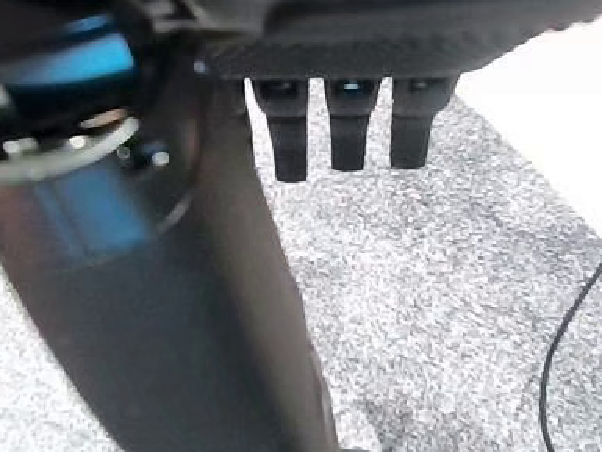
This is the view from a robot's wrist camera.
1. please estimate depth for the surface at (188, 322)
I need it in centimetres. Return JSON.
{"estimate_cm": 7.0}
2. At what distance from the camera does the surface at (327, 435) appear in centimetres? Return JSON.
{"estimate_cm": 10.3}
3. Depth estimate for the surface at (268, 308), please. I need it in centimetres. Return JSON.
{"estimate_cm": 8.2}
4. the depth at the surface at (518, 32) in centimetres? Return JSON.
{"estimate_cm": 6.3}
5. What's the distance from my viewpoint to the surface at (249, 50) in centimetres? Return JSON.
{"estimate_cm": 6.6}
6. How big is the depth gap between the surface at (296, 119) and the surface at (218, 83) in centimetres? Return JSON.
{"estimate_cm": 7.5}
